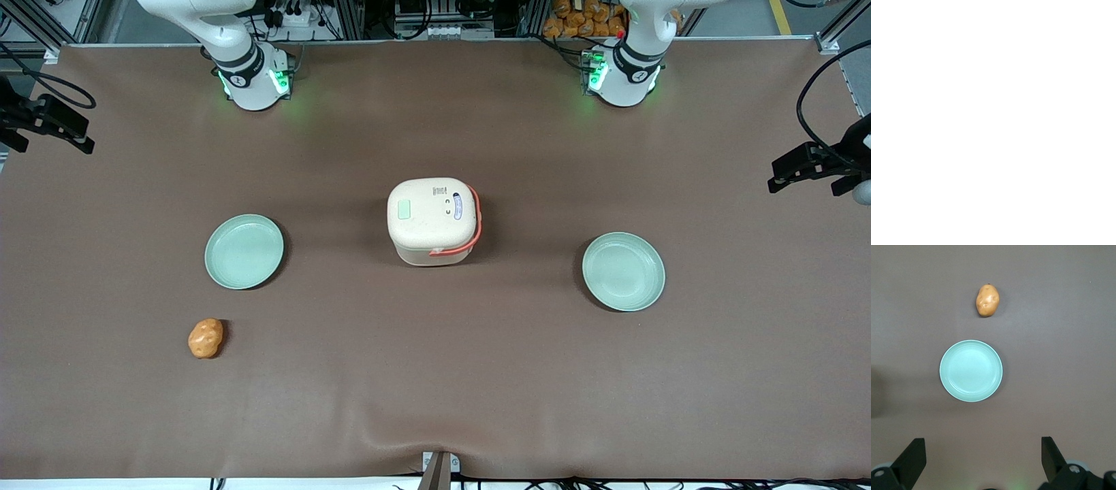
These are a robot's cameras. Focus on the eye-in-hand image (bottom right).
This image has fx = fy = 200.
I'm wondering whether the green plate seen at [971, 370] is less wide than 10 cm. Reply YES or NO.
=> NO
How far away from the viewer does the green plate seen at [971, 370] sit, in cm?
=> 63.7 cm
